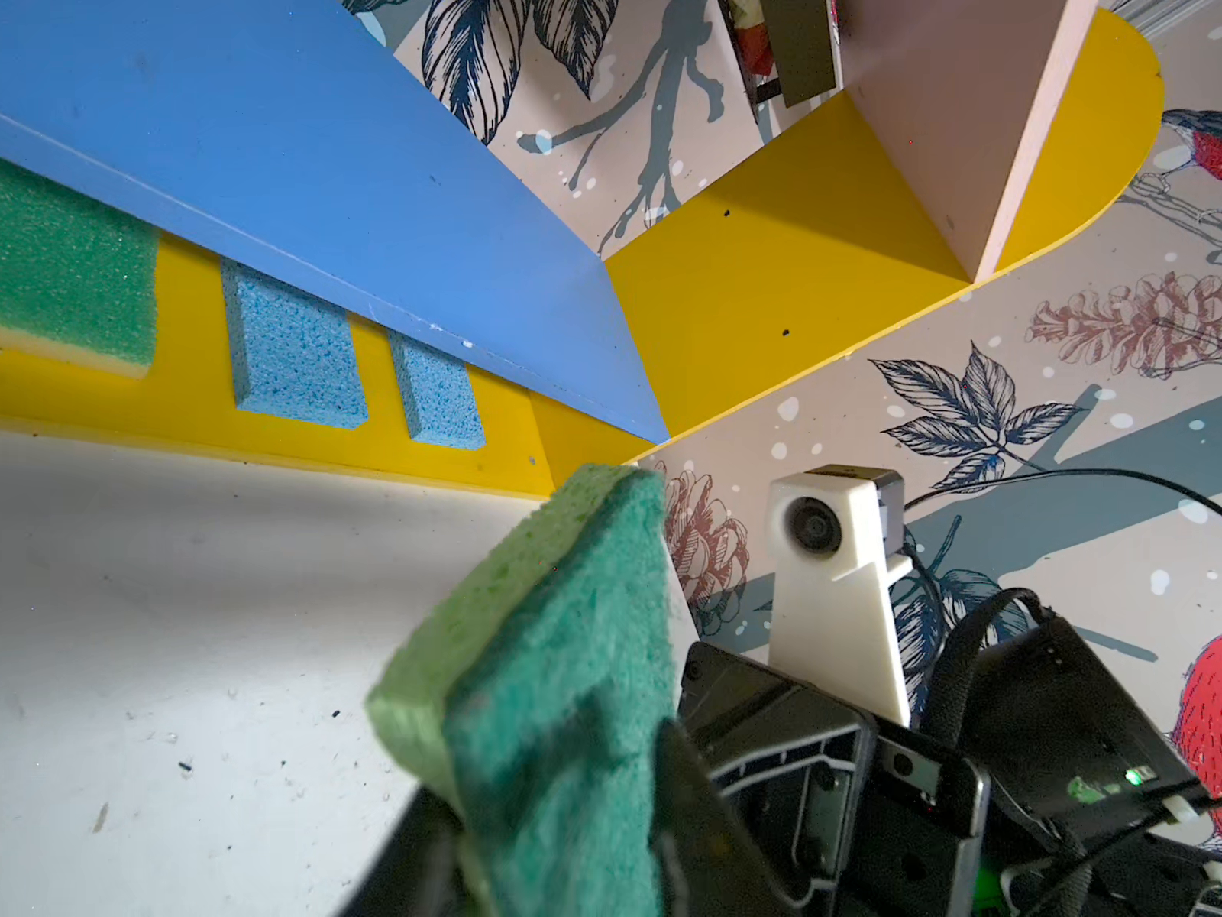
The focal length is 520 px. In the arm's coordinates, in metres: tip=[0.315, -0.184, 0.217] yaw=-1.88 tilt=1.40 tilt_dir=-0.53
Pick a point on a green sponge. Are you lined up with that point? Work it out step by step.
Green sponge: at (520, 704)
Spot straight below the gripper: (556, 745)
Gap right in the picture ≈ -0.028 m
Gap up in the picture ≈ -0.007 m (measured in the arm's xy plane; from this camera angle, the point appears above the landing spot)
Picture right, in the arm's axes = (cos(yaw), sin(yaw)) = (cos(-1.88), sin(-1.88)) = (-0.304, -0.953)
Picture up, in the arm's axes = (-sin(yaw), cos(yaw)) = (0.953, -0.304)
Move = gap right × picture right + gap up × picture up = -0.028 × (-0.304, -0.953) + (-0.007) × (0.953, -0.304) = (0.002, 0.029) m
Target = tip + move = (0.315, -0.184) + (0.002, 0.029) = (0.317, -0.155) m
Length of the move = √(0.002² + 0.029²) = 0.029 m
Lined up (within 0.02 m)? 0.029 ≥ 0.02, so no
